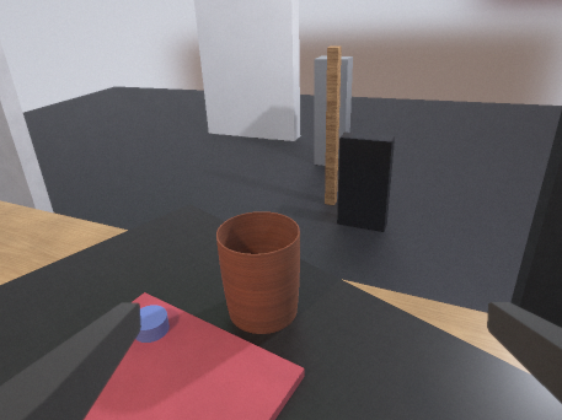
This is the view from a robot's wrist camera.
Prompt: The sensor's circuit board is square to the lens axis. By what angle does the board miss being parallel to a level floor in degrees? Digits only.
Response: 62

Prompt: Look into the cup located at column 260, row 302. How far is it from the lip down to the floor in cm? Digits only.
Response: 8.8

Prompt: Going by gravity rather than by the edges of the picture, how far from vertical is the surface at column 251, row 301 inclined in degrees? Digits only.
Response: 3

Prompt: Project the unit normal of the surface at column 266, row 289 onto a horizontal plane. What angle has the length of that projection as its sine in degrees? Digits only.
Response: 88

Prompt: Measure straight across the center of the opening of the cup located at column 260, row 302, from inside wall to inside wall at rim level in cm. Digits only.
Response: 7.4

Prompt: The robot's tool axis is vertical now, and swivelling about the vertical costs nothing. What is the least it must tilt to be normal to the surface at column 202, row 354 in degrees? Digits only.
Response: 0

